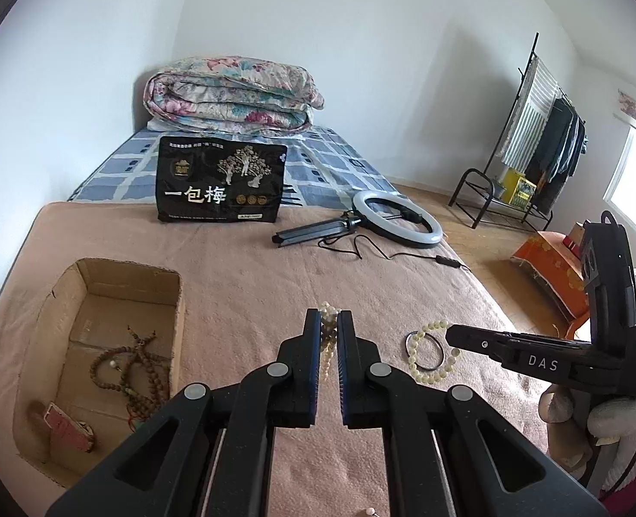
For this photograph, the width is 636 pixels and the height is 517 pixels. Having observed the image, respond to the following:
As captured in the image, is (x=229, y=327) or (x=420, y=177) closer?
(x=229, y=327)

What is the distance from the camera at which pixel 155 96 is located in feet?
2.387

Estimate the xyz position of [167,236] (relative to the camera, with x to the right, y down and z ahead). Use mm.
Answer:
(-261, -36, 406)

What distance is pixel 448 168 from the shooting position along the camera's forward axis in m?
1.972

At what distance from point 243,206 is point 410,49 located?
165.2 cm

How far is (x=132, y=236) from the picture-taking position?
14.83 inches

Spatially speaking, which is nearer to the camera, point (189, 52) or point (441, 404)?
point (441, 404)

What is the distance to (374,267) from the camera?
1.618ft

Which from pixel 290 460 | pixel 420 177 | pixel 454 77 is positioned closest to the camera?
pixel 290 460

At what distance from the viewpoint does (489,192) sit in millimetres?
1700

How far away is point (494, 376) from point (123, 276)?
56.7 centimetres

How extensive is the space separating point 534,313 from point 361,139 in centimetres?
154.4

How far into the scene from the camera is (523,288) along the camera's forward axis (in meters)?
1.272

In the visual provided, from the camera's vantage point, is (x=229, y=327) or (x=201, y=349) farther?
(x=229, y=327)

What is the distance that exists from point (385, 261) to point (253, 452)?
0.495m

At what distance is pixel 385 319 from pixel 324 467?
0.242 metres

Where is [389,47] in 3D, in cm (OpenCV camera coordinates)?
(43.9, -131.6, 122.9)

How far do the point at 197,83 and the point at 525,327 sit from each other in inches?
71.08

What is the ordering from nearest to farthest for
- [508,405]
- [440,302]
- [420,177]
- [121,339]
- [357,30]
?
[121,339] < [508,405] < [440,302] < [357,30] < [420,177]

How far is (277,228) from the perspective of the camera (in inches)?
20.09

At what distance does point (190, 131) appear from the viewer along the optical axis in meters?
0.883

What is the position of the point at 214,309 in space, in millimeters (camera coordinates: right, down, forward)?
(-137, 68, 329)

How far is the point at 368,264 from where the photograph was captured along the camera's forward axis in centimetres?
49.4
